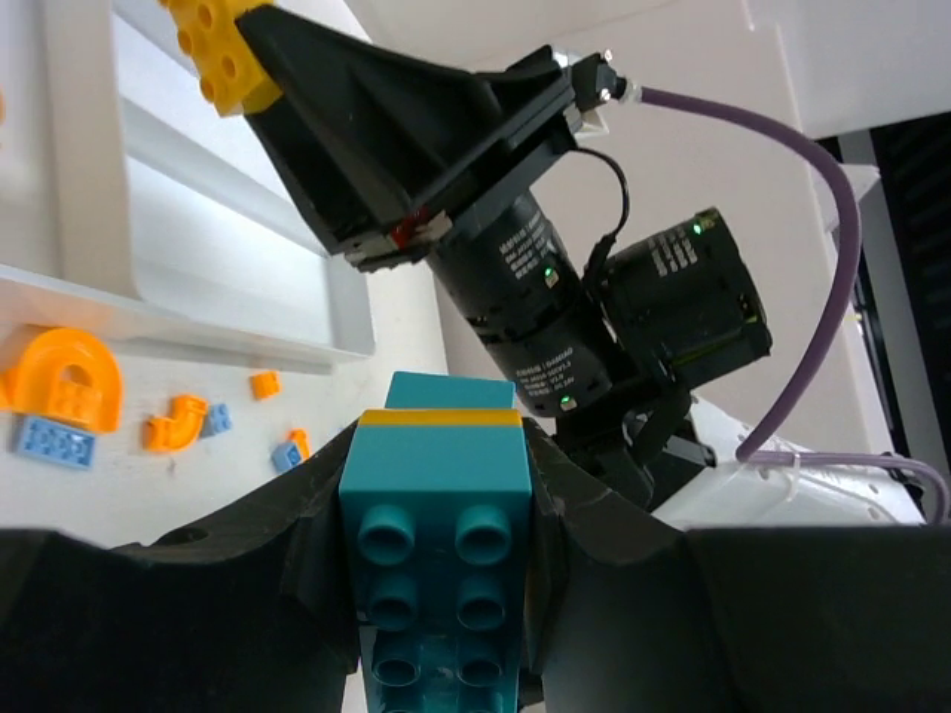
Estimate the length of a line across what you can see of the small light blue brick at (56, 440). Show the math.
Physical span ≈ 1.6 cm
Opposite edges: (51, 463), (61, 424)
Apparent span = √((61 - 51)² + (463 - 424)²) = 40 px
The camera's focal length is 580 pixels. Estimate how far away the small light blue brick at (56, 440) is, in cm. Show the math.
Distance = focal length × physical span / apparent span = 580 × 1.6 / 40 = 23.2 cm
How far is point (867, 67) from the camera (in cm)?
114.4
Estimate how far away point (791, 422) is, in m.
0.788
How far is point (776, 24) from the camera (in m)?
0.830
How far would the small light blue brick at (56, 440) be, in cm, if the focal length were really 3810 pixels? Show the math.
Distance = focal length × physical span / apparent span = 3810 × 1.6 / 40 = 152.4 cm
